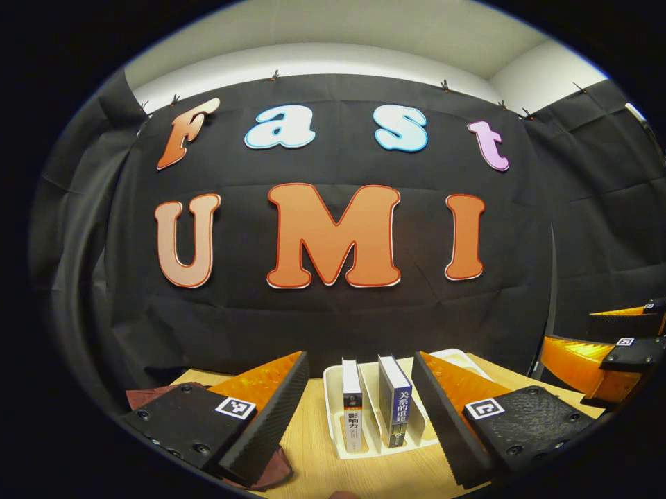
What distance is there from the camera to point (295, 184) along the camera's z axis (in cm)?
60.5

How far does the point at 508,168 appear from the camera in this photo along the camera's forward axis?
0.649m

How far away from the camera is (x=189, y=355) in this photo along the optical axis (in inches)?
24.41

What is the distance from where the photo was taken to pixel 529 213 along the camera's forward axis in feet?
2.136

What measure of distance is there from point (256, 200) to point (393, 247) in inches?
16.78

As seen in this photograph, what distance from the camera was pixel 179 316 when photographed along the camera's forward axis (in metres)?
0.621

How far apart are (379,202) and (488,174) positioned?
1.572 ft

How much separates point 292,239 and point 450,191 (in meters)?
0.531

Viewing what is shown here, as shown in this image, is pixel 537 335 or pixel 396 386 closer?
pixel 396 386

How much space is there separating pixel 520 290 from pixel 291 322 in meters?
0.893

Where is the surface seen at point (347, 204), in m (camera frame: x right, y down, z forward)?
(0.040, -0.142, 0.607)

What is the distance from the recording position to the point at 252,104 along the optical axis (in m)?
0.617

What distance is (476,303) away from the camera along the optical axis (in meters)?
0.651

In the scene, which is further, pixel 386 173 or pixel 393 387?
pixel 386 173

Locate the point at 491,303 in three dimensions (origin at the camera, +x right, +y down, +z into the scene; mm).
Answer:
(591, 235, 656)

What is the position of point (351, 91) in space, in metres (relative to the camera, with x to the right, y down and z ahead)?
(0.046, -0.659, 0.617)

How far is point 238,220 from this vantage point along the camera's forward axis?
1.995ft

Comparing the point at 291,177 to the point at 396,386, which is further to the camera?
the point at 291,177

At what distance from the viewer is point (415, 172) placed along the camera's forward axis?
0.626m

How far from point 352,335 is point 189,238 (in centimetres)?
61.7

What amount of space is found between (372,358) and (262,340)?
0.354 metres
